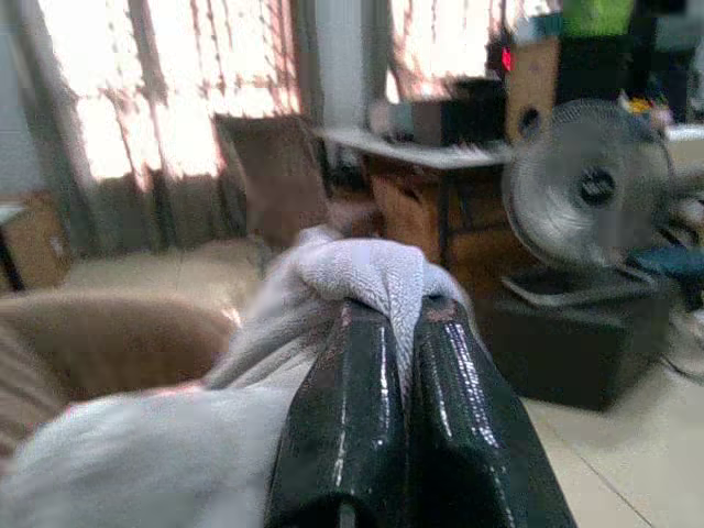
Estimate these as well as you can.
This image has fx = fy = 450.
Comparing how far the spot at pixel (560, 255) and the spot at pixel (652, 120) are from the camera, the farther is the spot at pixel (652, 120).
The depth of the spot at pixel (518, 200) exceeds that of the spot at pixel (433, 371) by 108.7 centimetres.
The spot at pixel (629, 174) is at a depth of 114.3 centimetres.
